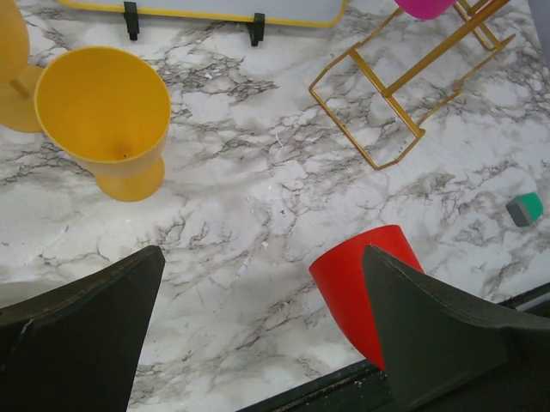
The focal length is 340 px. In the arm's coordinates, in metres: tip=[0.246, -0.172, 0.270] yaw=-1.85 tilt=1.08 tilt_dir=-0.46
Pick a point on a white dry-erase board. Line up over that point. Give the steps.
White dry-erase board: at (310, 13)
Going straight down, the gripper lands at: (202, 264)
Offset right in the image: about 0.121 m
Offset up in the image: about 0.324 m
Image right, in the arm's axes = (cos(yaw), sin(yaw)) = (cos(-1.85), sin(-1.85)) = (-0.276, -0.961)
Image up, in the arm's axes = (-sin(yaw), cos(yaw)) = (0.961, -0.276)
Move = offset right * image right + offset up * image up = 0.121 * (-0.276, -0.961) + 0.324 * (0.961, -0.276) = (0.278, -0.206) m
Goal = tip + move = (0.246, -0.172) + (0.278, -0.206) = (0.524, -0.378) m
Distance to move = sqrt(0.278^2 + (-0.206)^2) = 0.346 m
Lined up already (within 0.02 m)? 0.346 >= 0.02, so no
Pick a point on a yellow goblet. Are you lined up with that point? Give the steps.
Yellow goblet: at (101, 102)
Going straight down, the gripper lands at: (202, 264)
Offset right in the image: about -0.098 m
Offset up in the image: about 0.129 m
Image right, in the arm's axes = (cos(yaw), sin(yaw)) = (cos(-1.85), sin(-1.85)) = (-0.276, -0.961)
Image up, in the arm's axes = (-sin(yaw), cos(yaw)) = (0.961, -0.276)
Move = offset right * image right + offset up * image up = -0.098 * (-0.276, -0.961) + 0.129 * (0.961, -0.276) = (0.151, 0.059) m
Goal = tip + move = (0.246, -0.172) + (0.151, 0.059) = (0.397, -0.113) m
Distance to move = sqrt(0.151^2 + 0.059^2) = 0.162 m
Lined up (within 0.02 m)? 0.162 >= 0.02, so no
